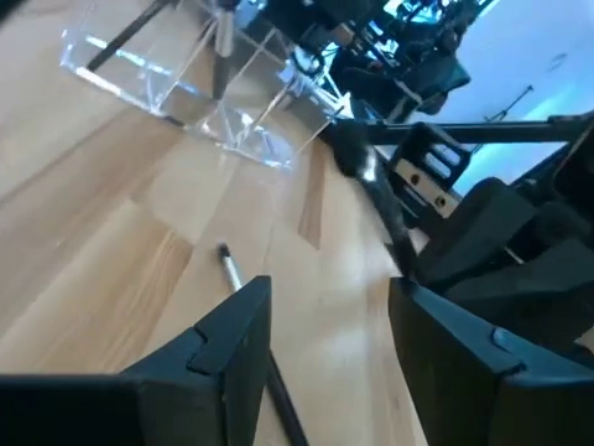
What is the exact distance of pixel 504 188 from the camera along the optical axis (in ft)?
0.589

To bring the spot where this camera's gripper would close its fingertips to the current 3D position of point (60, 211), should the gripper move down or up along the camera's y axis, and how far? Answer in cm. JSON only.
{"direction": "up", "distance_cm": 2.5}

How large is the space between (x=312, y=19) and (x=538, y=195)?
332 mm

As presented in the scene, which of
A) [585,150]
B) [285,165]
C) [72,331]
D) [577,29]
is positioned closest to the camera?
[72,331]

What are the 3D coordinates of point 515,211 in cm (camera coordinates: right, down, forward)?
(9.4, -0.5, 17.2)

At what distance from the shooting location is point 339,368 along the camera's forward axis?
244 millimetres

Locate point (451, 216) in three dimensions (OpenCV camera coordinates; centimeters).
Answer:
(6.8, -0.3, 17.7)

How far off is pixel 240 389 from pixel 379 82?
9.474 ft

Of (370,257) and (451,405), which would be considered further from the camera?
(370,257)

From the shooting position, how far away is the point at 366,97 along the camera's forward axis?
9.161 feet

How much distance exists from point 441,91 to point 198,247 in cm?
281.7

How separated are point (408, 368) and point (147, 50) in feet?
1.045

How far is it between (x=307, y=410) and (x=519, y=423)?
6.58 inches

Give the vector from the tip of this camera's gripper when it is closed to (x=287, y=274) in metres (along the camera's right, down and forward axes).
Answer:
(-0.016, 0.014, 0.158)

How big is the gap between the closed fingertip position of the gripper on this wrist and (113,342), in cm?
9.8

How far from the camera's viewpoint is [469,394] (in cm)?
6.8

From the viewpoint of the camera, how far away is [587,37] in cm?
375.7

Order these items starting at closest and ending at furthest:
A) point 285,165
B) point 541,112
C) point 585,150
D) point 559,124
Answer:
1. point 585,150
2. point 285,165
3. point 559,124
4. point 541,112

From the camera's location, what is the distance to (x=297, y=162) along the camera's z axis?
0.396 meters

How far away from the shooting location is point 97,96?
9.54 inches

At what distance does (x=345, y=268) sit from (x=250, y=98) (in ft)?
0.663

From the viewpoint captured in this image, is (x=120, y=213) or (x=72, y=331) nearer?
(x=72, y=331)

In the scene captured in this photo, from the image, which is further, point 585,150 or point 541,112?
point 541,112

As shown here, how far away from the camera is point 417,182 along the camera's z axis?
0.216m

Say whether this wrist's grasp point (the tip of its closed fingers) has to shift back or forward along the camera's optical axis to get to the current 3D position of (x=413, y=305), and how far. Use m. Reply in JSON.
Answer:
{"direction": "back", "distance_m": 0.021}

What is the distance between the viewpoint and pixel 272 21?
42.8 cm

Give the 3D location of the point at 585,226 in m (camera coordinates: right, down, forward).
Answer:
(0.128, 0.001, 0.176)
